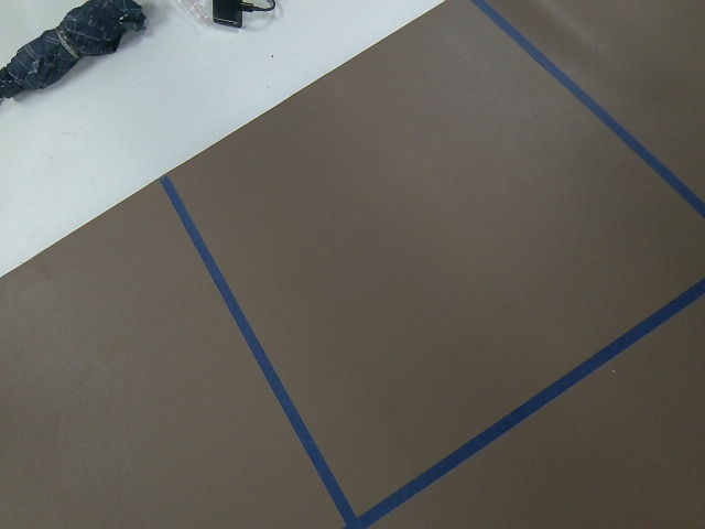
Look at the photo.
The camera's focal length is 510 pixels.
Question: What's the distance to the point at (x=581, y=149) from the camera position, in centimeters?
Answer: About 49.2 cm

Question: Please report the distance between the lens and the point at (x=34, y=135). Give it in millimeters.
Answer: About 748 mm

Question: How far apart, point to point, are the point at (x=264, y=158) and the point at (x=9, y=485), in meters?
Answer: About 0.395 m

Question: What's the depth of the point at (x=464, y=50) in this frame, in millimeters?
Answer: About 555 mm

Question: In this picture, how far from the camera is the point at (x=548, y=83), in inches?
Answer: About 20.6 in

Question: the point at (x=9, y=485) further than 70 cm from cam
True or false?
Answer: False

